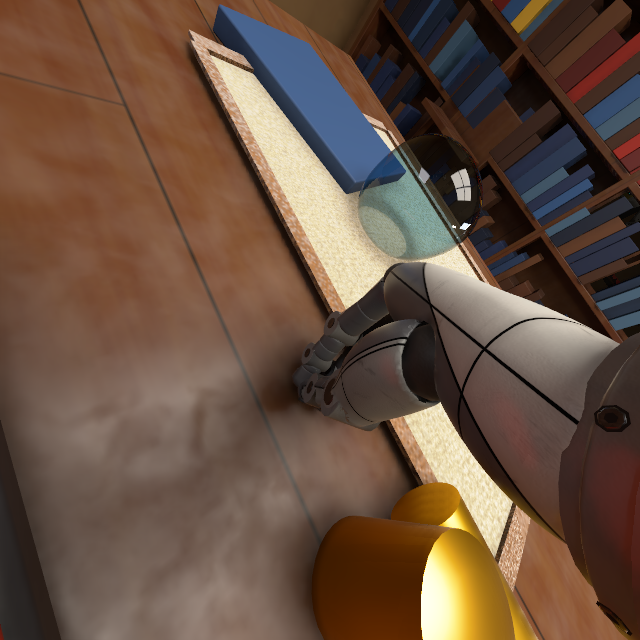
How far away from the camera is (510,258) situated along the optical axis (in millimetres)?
1942

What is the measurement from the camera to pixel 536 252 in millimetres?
1987

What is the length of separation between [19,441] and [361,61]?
316.8 centimetres

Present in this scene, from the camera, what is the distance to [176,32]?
0.294m

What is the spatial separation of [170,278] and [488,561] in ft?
0.738

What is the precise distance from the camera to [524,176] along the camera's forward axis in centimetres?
177.3

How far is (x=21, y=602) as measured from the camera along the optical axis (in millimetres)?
75

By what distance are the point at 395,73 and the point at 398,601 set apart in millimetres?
3048

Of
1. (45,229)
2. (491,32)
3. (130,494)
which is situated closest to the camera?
(130,494)

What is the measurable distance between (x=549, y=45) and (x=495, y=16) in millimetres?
405

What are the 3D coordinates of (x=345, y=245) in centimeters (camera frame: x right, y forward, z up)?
(2.7, 28.7, 7.7)

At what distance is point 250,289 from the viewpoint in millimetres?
206

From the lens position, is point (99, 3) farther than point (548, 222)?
No

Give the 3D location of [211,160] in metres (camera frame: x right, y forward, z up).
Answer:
(-0.095, 0.241, 0.139)

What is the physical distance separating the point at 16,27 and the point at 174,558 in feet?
1.123

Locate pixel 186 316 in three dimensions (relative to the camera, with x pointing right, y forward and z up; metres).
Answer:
(-0.082, 0.170, 0.002)

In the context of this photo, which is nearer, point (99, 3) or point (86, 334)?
point (86, 334)

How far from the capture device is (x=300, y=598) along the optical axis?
0.463ft

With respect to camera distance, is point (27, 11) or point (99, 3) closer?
point (27, 11)

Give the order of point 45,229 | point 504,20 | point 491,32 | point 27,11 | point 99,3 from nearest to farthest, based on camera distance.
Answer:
point 45,229 < point 27,11 < point 99,3 < point 504,20 < point 491,32

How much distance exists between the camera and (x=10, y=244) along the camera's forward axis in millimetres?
135

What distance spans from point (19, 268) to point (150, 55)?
0.250 m

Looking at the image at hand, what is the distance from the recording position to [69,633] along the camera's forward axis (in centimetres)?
9.8
